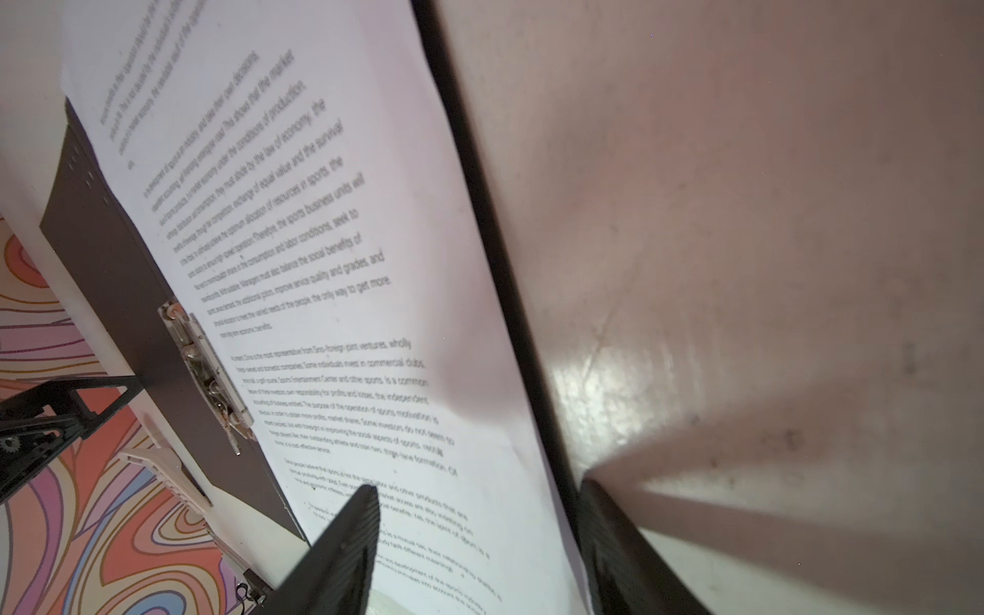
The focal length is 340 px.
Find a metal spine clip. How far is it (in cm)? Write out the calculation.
Position in the image: (210, 376)
Endpoints: (168, 301), (244, 437)
Span in the image = sqrt((244 - 168)^2 + (437 - 301)^2) = 156 px
Actual span: about 10.0 cm
Depth = focal length * actual span / span in the image = 340 * 10.0 / 156 = 21.8 cm
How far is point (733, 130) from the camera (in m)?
0.05
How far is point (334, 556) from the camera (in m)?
0.07
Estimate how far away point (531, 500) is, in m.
0.11
